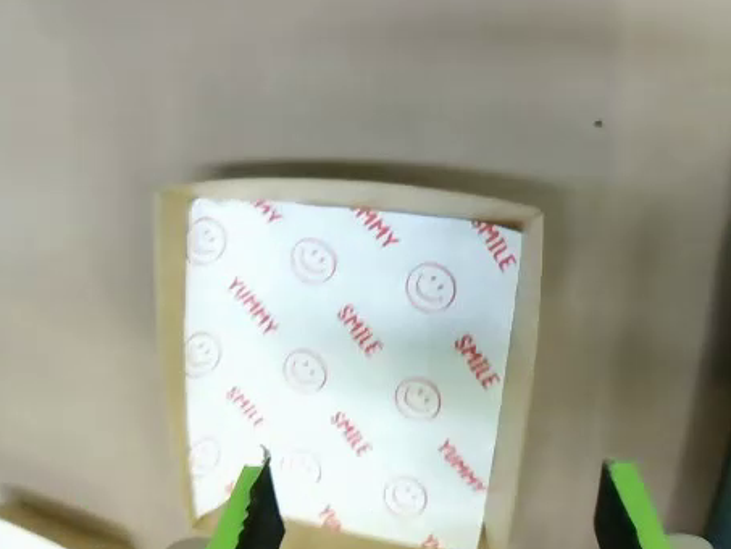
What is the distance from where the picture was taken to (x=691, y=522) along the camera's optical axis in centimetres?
19.1

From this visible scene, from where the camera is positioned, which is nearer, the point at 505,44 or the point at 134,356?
the point at 505,44

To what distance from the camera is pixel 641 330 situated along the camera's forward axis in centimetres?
18.5

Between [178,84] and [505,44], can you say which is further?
[178,84]

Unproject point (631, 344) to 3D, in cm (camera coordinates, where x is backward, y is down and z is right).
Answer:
(-18.7, 2.4, 9.2)

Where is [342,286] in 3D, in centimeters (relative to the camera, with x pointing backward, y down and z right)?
(-21.5, 0.4, -0.8)

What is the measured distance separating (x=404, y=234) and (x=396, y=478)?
3.87 inches

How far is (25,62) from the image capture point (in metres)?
0.244

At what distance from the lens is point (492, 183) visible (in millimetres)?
191

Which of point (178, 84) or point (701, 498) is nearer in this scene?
point (701, 498)

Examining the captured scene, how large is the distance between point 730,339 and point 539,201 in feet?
0.276

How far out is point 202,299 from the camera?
0.738 ft

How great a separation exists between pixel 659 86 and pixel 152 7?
0.197 m

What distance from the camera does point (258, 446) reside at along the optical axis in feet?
0.782

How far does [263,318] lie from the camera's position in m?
0.228

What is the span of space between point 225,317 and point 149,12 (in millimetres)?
132

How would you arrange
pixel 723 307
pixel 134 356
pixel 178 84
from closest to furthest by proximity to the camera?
pixel 723 307 → pixel 178 84 → pixel 134 356

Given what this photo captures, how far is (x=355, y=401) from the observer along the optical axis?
8.80 inches

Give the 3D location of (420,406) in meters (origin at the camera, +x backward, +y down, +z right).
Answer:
(-0.216, 0.050, 0.020)

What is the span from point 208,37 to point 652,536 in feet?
0.717

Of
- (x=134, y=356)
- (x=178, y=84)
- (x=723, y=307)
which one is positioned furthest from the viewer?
(x=134, y=356)

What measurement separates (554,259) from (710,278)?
0.182 ft

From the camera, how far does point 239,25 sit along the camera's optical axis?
0.680 feet
